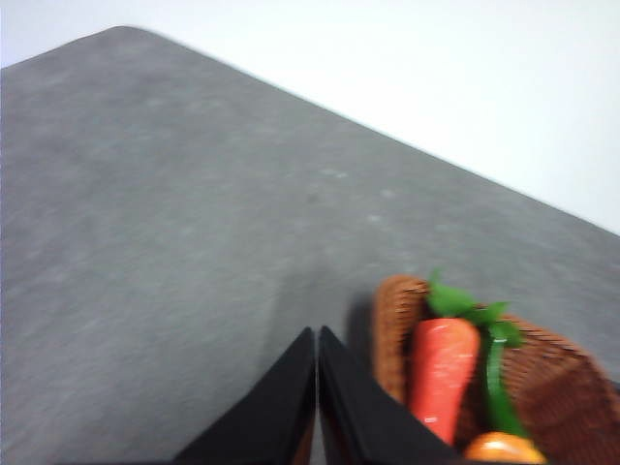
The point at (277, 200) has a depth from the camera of 47.3 cm.
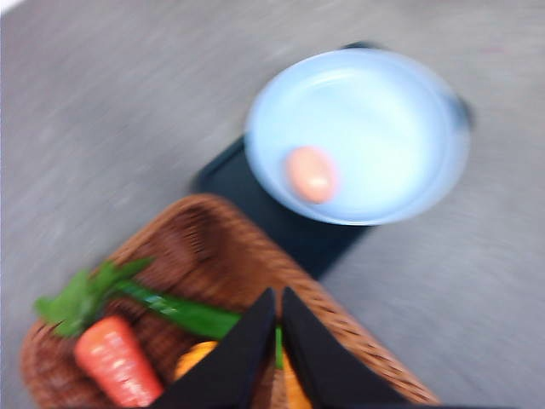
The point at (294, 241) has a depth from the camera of 37.5 cm.
